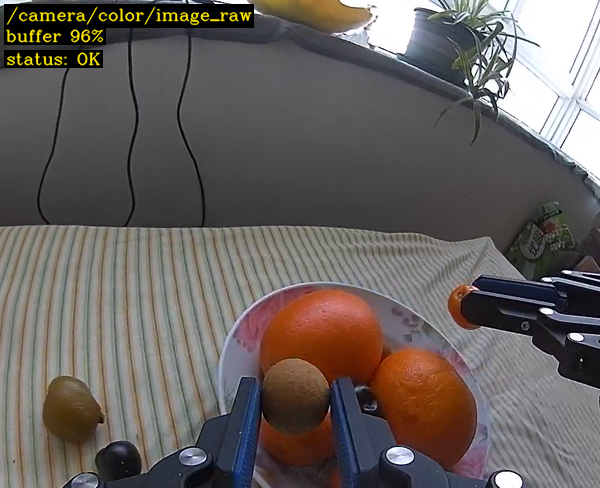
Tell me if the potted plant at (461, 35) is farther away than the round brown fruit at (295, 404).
yes
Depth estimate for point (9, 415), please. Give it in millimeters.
134
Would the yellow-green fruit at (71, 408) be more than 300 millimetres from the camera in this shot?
no
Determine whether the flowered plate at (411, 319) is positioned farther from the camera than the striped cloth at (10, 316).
yes
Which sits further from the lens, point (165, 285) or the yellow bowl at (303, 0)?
yellow bowl at (303, 0)
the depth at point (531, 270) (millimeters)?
787
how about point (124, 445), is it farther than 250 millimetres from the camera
no
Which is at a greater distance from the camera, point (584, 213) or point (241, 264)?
point (584, 213)
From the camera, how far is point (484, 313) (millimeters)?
170
